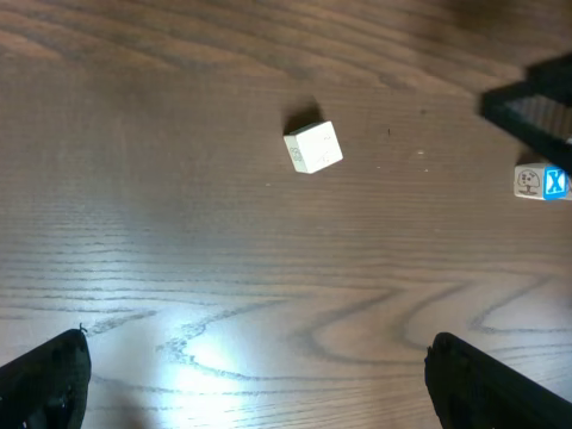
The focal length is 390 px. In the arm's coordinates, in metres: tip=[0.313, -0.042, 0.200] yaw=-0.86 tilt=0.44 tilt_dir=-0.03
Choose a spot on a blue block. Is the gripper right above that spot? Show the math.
Blue block: at (555, 185)
Spot straight below the gripper: (174, 223)
Gap right in the picture ≈ 0.342 m
Gap up in the picture ≈ 0.028 m
Picture right, in the arm's axes = (cos(yaw), sin(yaw)) = (cos(-0.86), sin(-0.86)) = (0.652, -0.758)
Picture up, in the arm's axes = (-sin(yaw), cos(yaw)) = (0.758, 0.652)
Move = gap right × picture right + gap up × picture up = 0.342 × (0.652, -0.758) + 0.028 × (0.758, 0.652) = (0.244, -0.241) m
Target = tip + move = (0.313, -0.042) + (0.244, -0.241) = (0.557, -0.283) m
Length of the move = √(0.244² + (-0.241)²) = 0.343 m
Lined up (within 0.02 m)? 0.343 ≥ 0.02, so no
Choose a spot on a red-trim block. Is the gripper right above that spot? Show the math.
Red-trim block: at (312, 145)
Spot straight below the gripper: (174, 223)
Gap right in the picture ≈ 0.096 m
Gap up in the picture ≈ 0.058 m
Picture right, in the arm's axes = (cos(yaw), sin(yaw)) = (cos(-0.86), sin(-0.86)) = (0.652, -0.758)
Picture up, in the arm's axes = (-sin(yaw), cos(yaw)) = (0.758, 0.652)
Move = gap right × picture right + gap up × picture up = 0.096 × (0.652, -0.758) + 0.058 × (0.758, 0.652) = (0.107, -0.035) m
Target = tip + move = (0.313, -0.042) + (0.107, -0.035) = (0.420, -0.077) m
Length of the move = √(0.107² + (-0.035)²) = 0.113 m
Lined up (within 0.02 m)? 0.113 ≥ 0.02, so no
